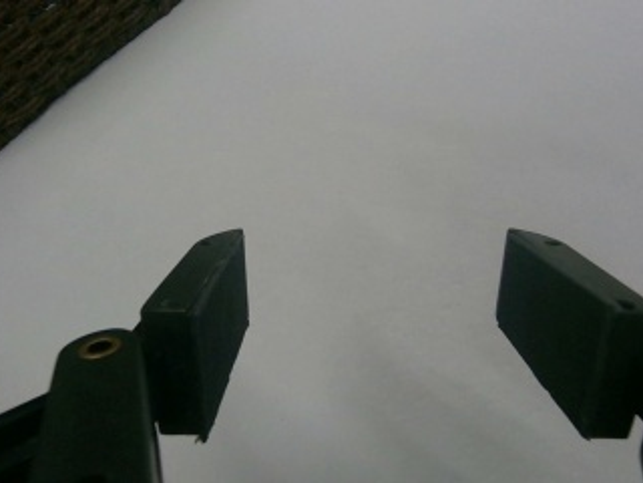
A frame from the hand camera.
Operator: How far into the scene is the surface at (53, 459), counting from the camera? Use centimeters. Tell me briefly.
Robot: The distance from the camera to the surface at (53, 459) is 4.9 centimeters.
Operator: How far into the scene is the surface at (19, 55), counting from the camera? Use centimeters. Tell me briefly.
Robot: The distance from the camera to the surface at (19, 55) is 29.4 centimeters.
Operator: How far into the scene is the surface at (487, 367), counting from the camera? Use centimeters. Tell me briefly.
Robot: The distance from the camera to the surface at (487, 367) is 15.9 centimeters.
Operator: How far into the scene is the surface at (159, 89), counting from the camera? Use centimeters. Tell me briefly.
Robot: The distance from the camera to the surface at (159, 89) is 29.9 centimeters.
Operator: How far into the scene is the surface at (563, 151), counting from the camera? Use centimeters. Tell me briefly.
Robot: The distance from the camera to the surface at (563, 151) is 19.3 centimeters.
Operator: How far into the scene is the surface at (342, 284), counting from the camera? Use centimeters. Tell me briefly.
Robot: The distance from the camera to the surface at (342, 284) is 19.2 centimeters.
